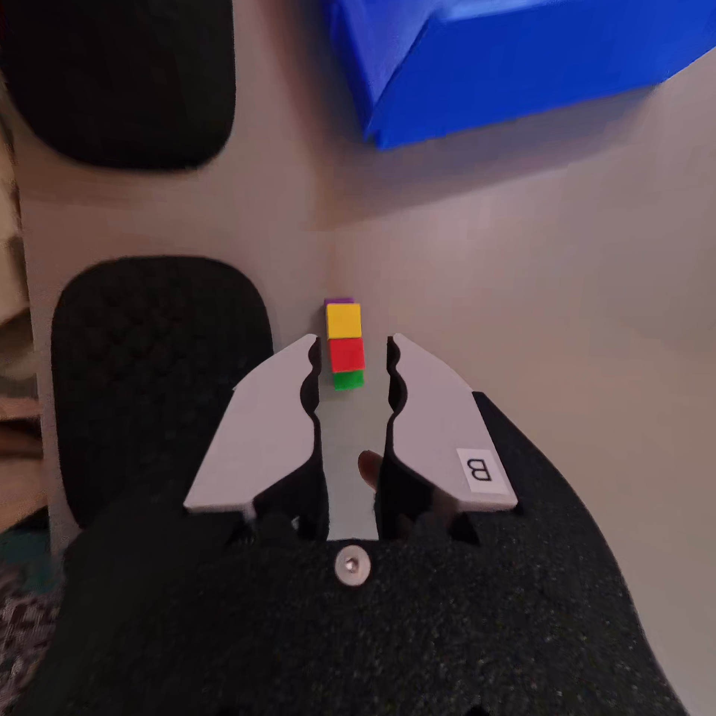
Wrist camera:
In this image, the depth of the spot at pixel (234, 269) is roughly 0.201 m.
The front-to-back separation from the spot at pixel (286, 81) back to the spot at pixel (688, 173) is 0.054 m.
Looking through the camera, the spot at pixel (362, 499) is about 0.225 m away.
